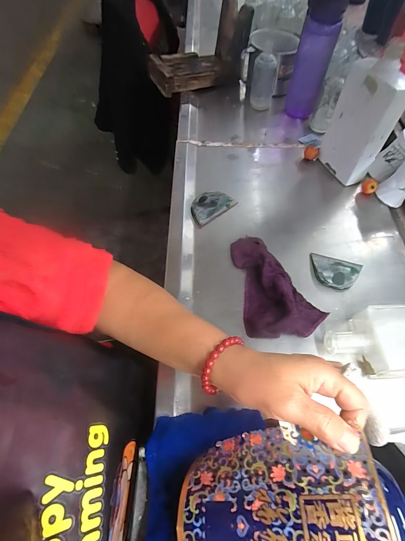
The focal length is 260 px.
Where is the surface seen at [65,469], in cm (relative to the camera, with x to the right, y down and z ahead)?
(-10.3, 15.4, 19.7)

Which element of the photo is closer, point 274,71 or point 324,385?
point 324,385

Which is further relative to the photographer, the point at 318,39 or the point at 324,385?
the point at 318,39

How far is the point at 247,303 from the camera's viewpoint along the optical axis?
394 millimetres

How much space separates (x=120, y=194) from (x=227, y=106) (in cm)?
116.5

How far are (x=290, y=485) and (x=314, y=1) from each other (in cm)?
77.0

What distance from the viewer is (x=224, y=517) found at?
175 millimetres

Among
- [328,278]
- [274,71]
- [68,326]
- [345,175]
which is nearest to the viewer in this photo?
[68,326]

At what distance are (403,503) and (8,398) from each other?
0.294m

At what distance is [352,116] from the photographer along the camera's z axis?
0.480 meters

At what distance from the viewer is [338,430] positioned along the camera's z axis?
0.173 m

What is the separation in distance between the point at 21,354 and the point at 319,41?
749 mm

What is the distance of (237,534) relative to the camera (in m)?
0.167

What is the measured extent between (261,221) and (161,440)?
1.257ft

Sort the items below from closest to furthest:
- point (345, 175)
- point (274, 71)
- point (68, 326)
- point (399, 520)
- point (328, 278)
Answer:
point (399, 520) < point (68, 326) < point (328, 278) < point (345, 175) < point (274, 71)

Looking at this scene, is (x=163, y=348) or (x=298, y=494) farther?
(x=163, y=348)

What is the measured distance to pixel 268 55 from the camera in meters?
0.610

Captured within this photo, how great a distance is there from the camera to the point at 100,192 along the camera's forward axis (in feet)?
5.678

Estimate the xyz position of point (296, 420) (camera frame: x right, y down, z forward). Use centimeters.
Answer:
(6.8, 10.8, 17.6)

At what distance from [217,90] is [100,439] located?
0.809 metres

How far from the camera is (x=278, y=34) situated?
758mm

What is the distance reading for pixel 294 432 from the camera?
20.0cm

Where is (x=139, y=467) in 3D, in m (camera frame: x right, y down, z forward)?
(-0.066, 0.212, 0.270)
